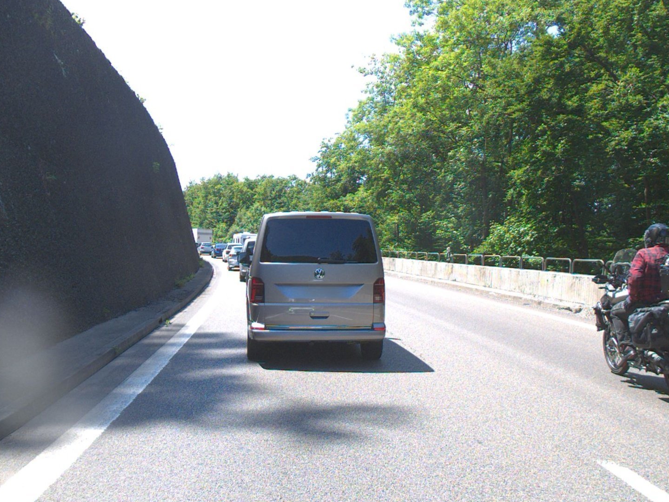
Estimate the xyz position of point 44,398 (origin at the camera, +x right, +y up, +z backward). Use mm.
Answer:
(-2738, -1332, -6994)

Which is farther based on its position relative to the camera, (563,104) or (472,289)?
(563,104)

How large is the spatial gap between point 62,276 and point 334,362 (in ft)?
14.5

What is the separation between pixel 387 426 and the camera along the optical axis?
6596 millimetres

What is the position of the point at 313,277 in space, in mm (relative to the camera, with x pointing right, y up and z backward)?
(-266, -312, -9370)

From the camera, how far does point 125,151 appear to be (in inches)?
817

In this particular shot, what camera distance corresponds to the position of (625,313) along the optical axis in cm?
861

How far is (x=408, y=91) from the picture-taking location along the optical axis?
51.2 meters

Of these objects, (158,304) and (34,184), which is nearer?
(34,184)

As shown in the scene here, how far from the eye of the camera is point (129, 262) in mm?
16692

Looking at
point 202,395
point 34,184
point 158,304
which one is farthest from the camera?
point 158,304

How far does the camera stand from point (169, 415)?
688 centimetres

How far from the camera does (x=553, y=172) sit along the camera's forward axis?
3009 centimetres

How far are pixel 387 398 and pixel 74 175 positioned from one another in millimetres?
8613

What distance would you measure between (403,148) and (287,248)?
44.3 m

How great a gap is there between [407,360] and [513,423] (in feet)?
11.6

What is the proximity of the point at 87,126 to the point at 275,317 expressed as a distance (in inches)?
351

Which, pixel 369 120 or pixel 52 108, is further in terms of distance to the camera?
pixel 369 120

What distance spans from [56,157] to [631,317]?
31.3 ft

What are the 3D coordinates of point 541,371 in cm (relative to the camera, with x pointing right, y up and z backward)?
(264, -147, -972)

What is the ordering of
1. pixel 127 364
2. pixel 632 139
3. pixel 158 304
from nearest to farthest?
1. pixel 127 364
2. pixel 158 304
3. pixel 632 139

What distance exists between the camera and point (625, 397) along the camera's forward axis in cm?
813

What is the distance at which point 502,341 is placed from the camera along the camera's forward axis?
41.9 feet
